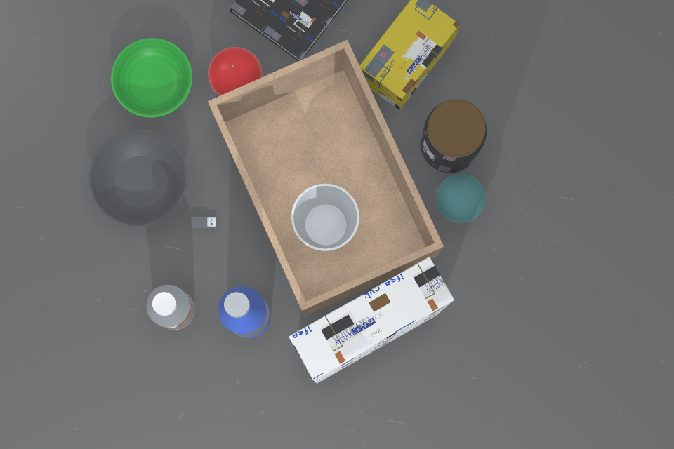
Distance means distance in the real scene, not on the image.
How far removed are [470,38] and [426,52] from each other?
0.107 m

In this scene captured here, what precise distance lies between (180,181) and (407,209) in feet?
1.028

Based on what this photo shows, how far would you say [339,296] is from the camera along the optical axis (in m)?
1.807

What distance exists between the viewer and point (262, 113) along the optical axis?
6.272 ft

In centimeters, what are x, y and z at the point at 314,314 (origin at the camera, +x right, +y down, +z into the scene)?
(-3.0, 12.3, 187.9)

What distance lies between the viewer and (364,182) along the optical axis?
189.9 centimetres

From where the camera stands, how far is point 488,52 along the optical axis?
1926 mm

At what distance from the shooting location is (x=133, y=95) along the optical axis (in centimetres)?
191.2

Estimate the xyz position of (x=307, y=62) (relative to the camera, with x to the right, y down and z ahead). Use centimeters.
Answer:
(-3.8, -21.3, 180.1)

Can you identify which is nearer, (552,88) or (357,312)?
(357,312)

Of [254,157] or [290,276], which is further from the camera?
[254,157]

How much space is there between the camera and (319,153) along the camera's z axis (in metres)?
1.905

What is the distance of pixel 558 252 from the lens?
1.890 meters

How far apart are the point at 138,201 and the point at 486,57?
1.721 ft

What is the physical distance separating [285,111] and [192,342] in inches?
13.48

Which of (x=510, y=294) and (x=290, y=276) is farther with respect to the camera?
(x=510, y=294)

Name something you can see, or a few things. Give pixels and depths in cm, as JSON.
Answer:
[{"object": "bowl", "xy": [151, 77], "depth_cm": 191.7}, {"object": "jar", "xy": [453, 135], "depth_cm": 178.8}]

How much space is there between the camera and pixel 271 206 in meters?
1.895
